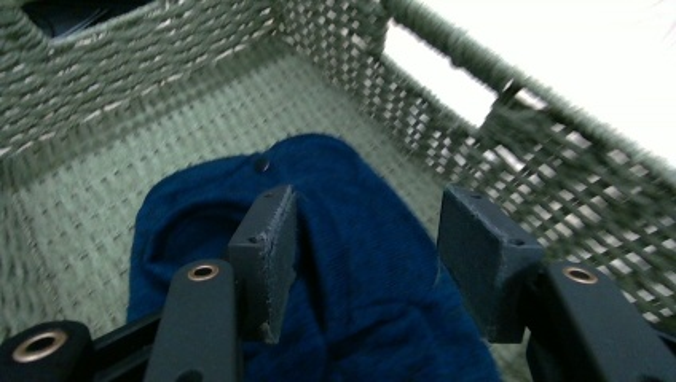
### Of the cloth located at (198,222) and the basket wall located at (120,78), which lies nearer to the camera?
cloth

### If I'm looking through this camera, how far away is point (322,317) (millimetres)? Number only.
172

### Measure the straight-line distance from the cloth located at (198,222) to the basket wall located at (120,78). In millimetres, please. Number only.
161

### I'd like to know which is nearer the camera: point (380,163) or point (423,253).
point (423,253)

